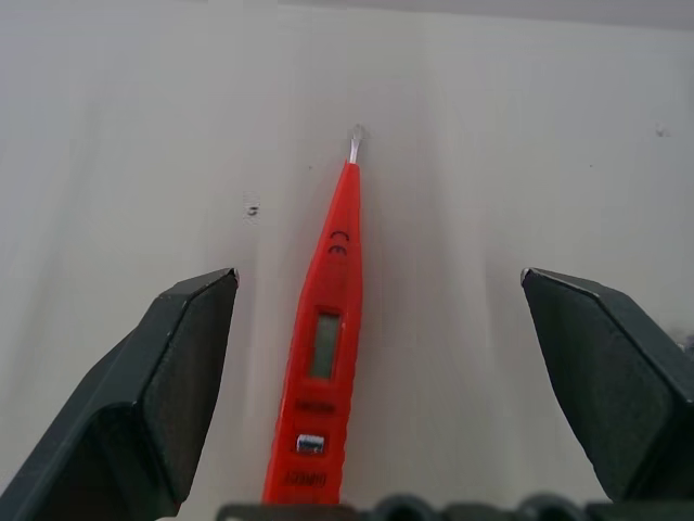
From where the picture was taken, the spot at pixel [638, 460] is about 64 mm away.
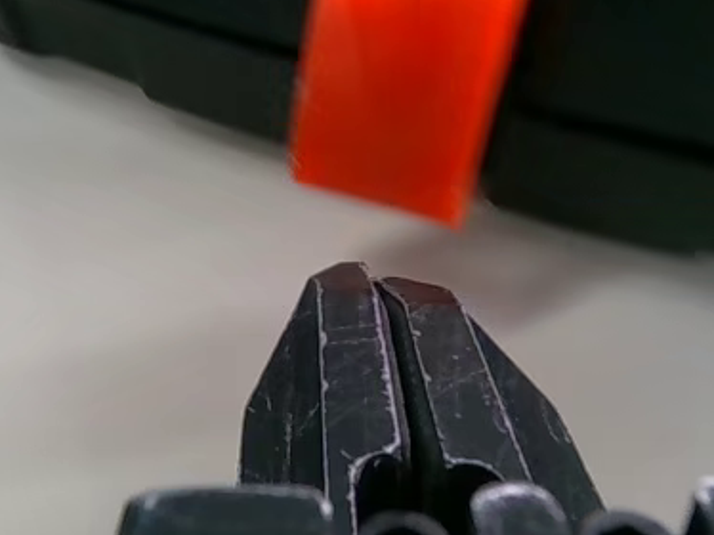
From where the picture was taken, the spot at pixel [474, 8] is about 101 mm away.
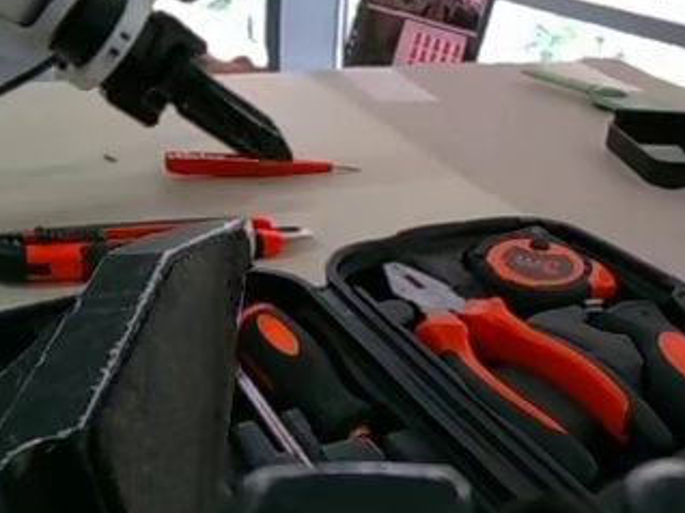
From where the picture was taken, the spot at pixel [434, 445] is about 269 mm away.
